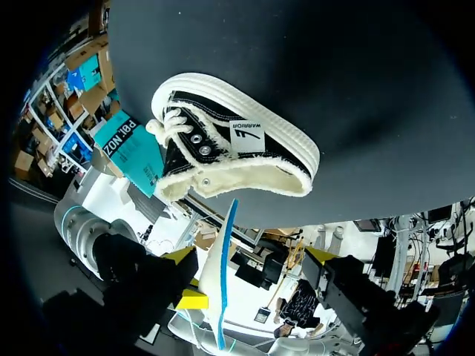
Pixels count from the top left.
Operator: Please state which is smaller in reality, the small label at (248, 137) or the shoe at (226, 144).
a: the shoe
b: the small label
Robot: b
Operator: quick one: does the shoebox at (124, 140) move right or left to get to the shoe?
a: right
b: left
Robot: a
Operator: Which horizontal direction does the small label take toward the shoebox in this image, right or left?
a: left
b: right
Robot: a
